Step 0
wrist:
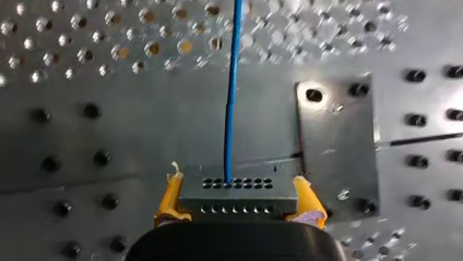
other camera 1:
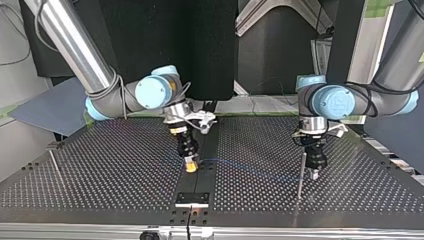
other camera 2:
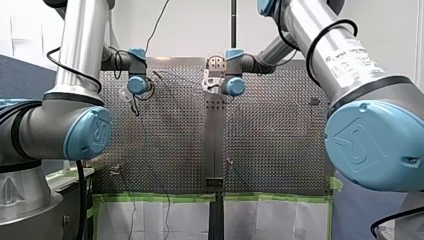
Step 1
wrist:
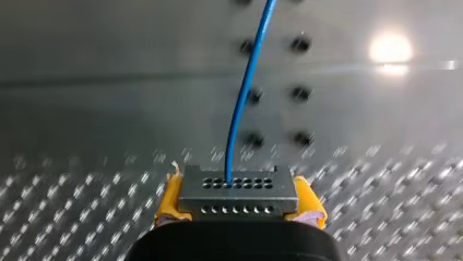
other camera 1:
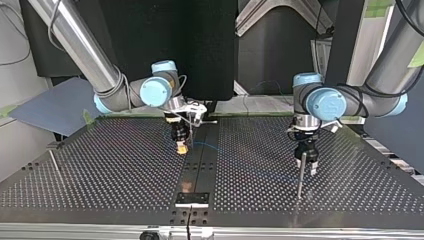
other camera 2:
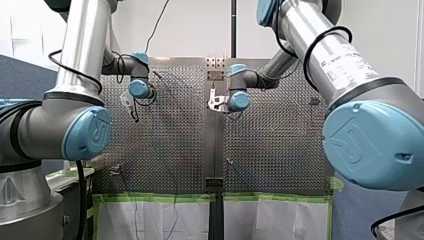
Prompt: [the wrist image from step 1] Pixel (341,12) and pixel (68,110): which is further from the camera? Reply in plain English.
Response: Pixel (68,110).

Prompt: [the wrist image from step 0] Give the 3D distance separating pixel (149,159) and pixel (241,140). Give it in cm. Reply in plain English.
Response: My estimate is 6.1 cm.

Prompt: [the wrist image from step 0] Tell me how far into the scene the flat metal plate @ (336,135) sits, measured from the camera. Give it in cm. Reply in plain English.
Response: 21.7 cm or so.

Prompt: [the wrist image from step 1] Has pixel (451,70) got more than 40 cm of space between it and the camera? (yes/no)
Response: no

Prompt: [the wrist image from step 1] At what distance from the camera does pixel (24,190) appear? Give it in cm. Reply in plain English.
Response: 23.9 cm, roughly.

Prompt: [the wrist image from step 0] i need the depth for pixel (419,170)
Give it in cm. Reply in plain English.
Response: That's 23.1 cm.

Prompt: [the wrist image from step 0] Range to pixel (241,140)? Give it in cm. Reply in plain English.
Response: 21.6 cm or so.

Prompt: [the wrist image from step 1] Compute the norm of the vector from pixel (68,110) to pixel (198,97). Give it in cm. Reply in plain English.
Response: Approximately 8.8 cm.

